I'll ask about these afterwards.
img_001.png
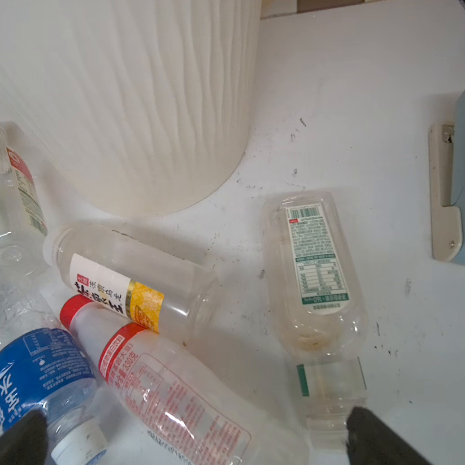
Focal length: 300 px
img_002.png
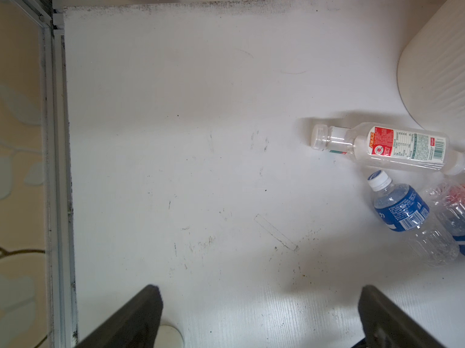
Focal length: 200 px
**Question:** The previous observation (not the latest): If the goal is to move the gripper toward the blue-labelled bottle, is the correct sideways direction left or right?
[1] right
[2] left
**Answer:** 2

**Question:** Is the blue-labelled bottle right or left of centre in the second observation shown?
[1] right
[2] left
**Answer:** 1

